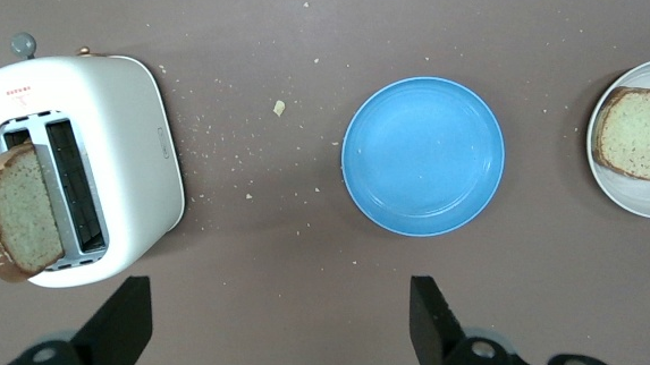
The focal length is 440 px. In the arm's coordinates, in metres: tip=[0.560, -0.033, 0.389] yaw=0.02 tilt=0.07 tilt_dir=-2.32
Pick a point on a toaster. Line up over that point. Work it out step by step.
Toaster: at (131, 149)
Going straight down, the gripper lands at: (316, 126)
Offset right in the image ≈ -0.181 m
Offset up in the image ≈ -0.001 m
Image right, in the arm's axes = (cos(yaw), sin(yaw)) = (cos(0.02), sin(0.02)) = (1.000, 0.020)
Image up, in the arm's axes = (-sin(yaw), cos(yaw)) = (-0.020, 1.000)
Move = offset right * image right + offset up * image up = -0.181 * (1.000, 0.020) + (-0.001) * (-0.020, 1.000) = (-0.181, -0.005) m
New position = tip + move = (0.560, -0.033) + (-0.181, -0.005) = (0.379, -0.038) m
Length of the move = sqrt((-0.181)^2 + (-0.005)^2) = 0.181 m
Already lined up (within 0.02 m)? 0.181 >= 0.02, so no
